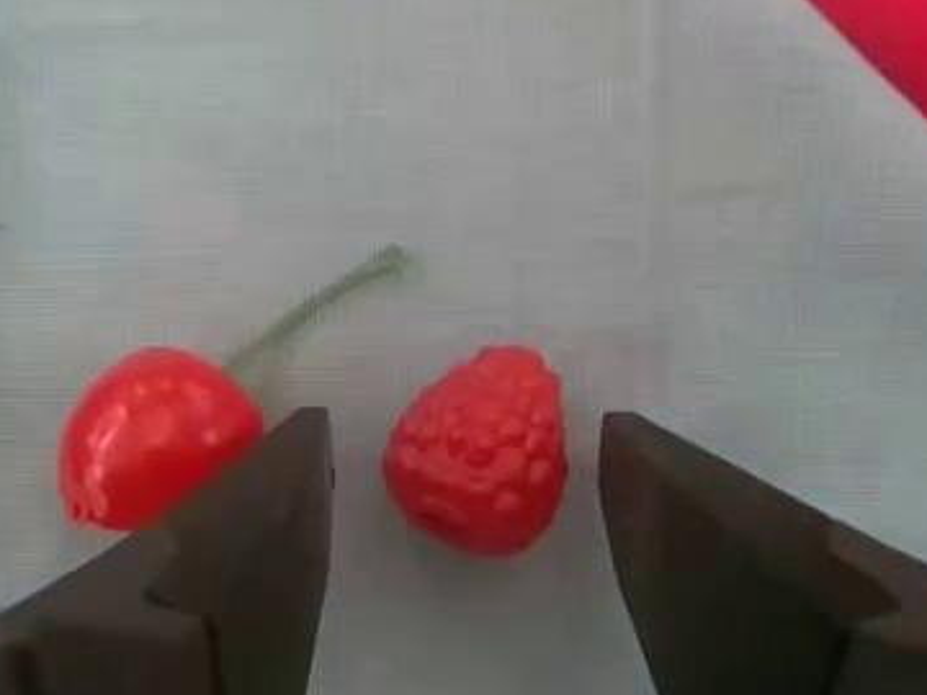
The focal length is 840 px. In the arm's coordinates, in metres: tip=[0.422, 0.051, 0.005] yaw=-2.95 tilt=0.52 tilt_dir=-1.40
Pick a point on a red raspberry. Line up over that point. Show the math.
Red raspberry: pixel (480, 451)
Spot straight below the gripper: (466, 472)
Gap right in the picture: about 0.000 m
Gap up in the picture: about 0.002 m
Picture right, in the arm's axes = (cos(yaw), sin(yaw)) = (cos(-2.95), sin(-2.95)) = (-0.982, -0.190)
Picture up, in the arm's axes = (-sin(yaw), cos(yaw)) = (0.190, -0.982)
Move = gap right * picture right + gap up * picture up = 0.000 * (-0.982, -0.190) + 0.002 * (0.190, -0.982) = (0.000, -0.002) m
Target = tip + move = (0.422, 0.051) + (0.000, -0.002) = (0.422, 0.049) m
Length of the move = sqrt(0.000^2 + (-0.002)^2) = 0.002 m
Lined up before moving (within 0.02 m)? 0.002 < 0.02, so yes
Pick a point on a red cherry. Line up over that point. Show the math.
Red cherry: pixel (155, 431)
Spot straight below the gripper: (466, 472)
Gap right in the picture: about -0.038 m
Gap up in the picture: about 0.004 m
Picture right, in the arm's axes = (cos(yaw), sin(yaw)) = (cos(-2.95), sin(-2.95)) = (-0.982, -0.190)
Picture up, in the arm's axes = (-sin(yaw), cos(yaw)) = (0.190, -0.982)
Move = gap right * picture right + gap up * picture up = -0.038 * (-0.982, -0.190) + 0.004 * (0.190, -0.982) = (0.038, 0.003) m
Target = tip + move = (0.422, 0.051) + (0.038, 0.003) = (0.460, 0.054) m
Length of the move = sqrt(0.038^2 + 0.003^2) = 0.038 m
Lined up before moving (within 0.02 m)? 0.038 >= 0.02, so no
